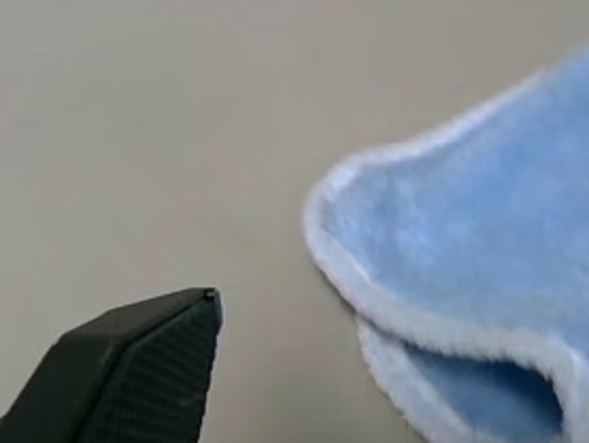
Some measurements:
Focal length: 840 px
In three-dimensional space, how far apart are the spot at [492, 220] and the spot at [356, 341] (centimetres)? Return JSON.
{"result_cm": 5.0}
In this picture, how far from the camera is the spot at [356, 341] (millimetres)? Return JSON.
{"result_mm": 191}
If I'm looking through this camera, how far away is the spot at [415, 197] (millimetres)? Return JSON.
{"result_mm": 219}
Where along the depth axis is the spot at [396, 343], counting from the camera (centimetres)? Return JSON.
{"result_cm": 18.4}
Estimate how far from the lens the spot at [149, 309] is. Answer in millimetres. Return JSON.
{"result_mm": 93}
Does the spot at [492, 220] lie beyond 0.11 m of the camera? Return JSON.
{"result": true}
